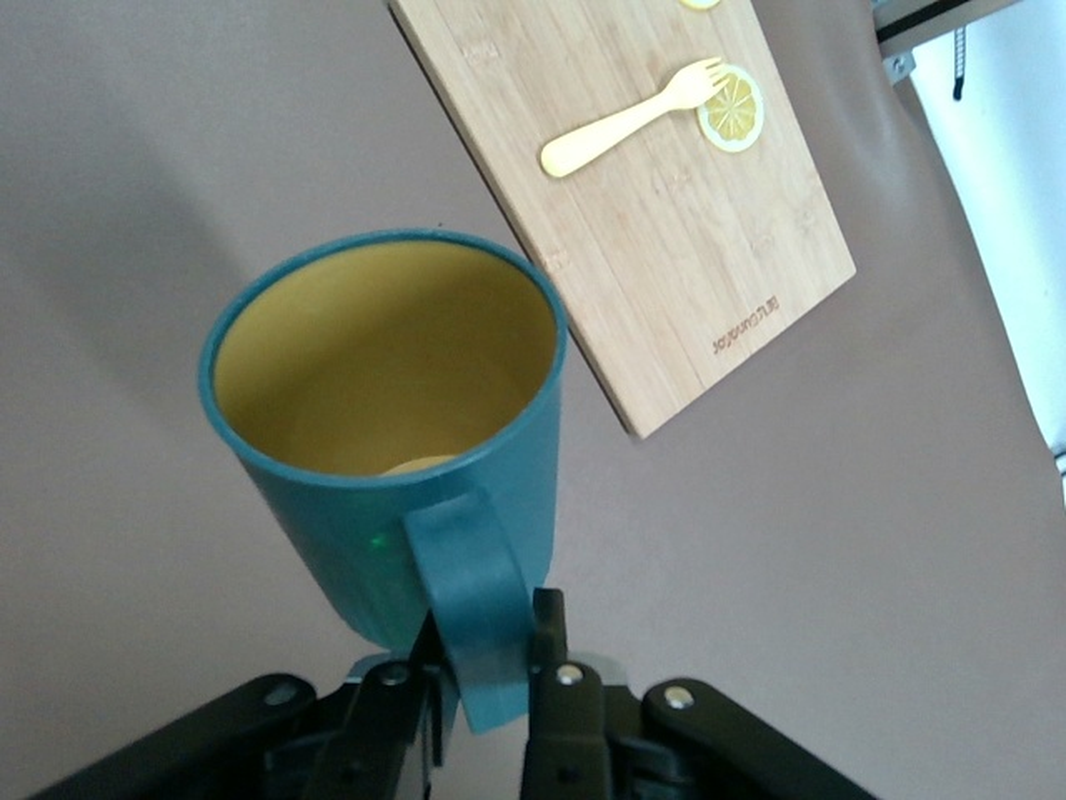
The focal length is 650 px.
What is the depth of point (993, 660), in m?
0.682
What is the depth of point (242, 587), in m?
0.392
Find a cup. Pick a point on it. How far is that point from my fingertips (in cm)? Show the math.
Where the fingertips would meet: pixel (497, 651), depth ~ 16.4 cm
Cup: pixel (378, 379), depth ~ 18.6 cm
Ahead = object depth - fingertip depth = 18.6 - 16.4 = 2.2 cm
Right of the fingertips ~ -3.5 cm
Down from the fingertips ~ -7.0 cm
Straight-line distance = sqrt(ahead**2 + right**2 + down**2) = sqrt(2.2**2 + (-3.5)**2 + (-7.0)**2) = 8.1 cm
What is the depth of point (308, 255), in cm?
15.7
